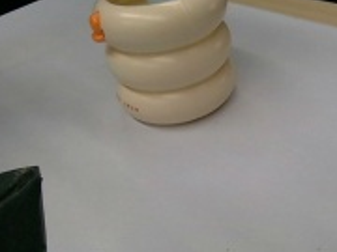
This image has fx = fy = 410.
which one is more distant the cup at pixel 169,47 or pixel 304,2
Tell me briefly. Pixel 304,2 is the more distant one.
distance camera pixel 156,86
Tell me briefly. The depth is 31.0 centimeters.
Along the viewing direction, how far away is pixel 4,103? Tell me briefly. The camera is 42.4 centimeters from pixel 4,103.
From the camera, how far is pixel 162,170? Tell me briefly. 29.6 centimeters from the camera.
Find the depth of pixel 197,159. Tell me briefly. 29.8 centimeters.
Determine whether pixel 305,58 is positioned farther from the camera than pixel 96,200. yes
